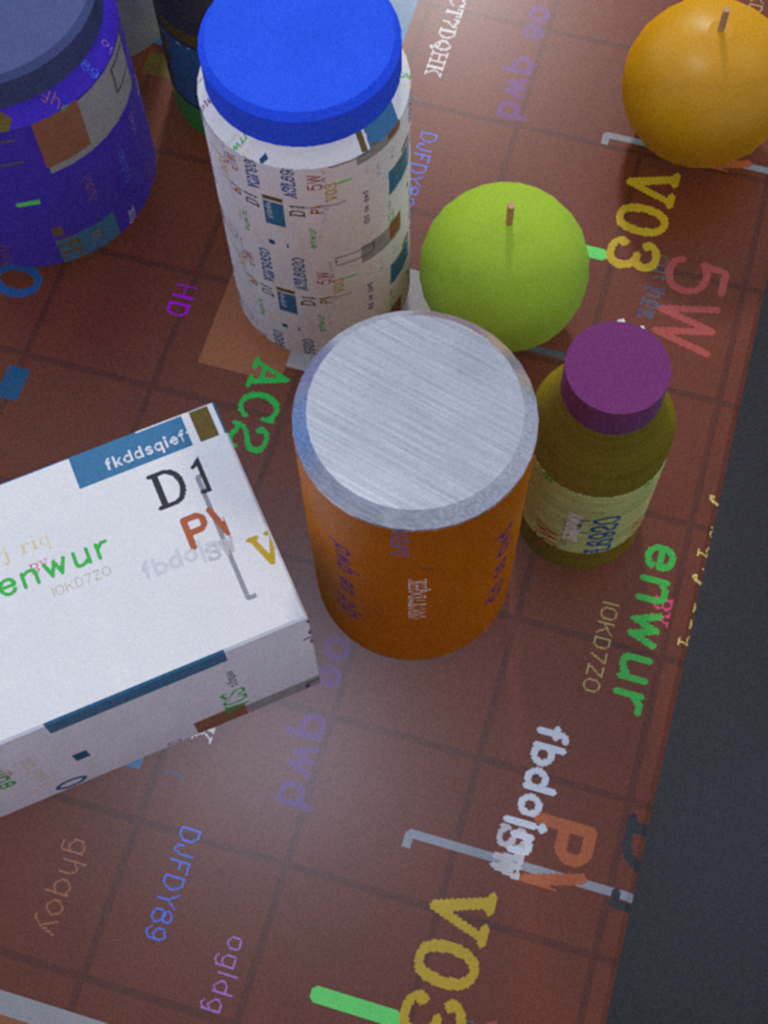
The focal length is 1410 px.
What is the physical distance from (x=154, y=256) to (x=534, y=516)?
18.4 centimetres

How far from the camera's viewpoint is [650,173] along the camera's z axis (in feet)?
1.804

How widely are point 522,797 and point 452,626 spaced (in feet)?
0.203

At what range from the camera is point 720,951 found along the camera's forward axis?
1.331 m

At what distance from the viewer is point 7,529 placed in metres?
0.420

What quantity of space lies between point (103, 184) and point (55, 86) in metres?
0.051

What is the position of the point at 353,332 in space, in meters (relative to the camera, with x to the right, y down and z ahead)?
(-0.008, -0.049, 0.383)

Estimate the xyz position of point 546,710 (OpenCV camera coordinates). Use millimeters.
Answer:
(54, 66, 466)

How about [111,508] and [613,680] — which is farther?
[613,680]

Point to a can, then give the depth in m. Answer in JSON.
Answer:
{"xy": [414, 478], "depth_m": 0.366}

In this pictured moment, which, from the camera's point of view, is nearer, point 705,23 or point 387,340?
point 387,340

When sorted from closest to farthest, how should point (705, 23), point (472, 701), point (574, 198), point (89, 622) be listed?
point (89, 622) → point (472, 701) → point (705, 23) → point (574, 198)

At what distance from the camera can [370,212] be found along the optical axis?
17.45 inches

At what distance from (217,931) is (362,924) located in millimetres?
45

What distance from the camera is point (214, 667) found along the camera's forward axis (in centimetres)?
41.3

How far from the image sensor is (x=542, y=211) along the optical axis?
1.574ft

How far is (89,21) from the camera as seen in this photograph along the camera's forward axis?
1.498ft

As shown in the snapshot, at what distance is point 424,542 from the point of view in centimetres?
37.3
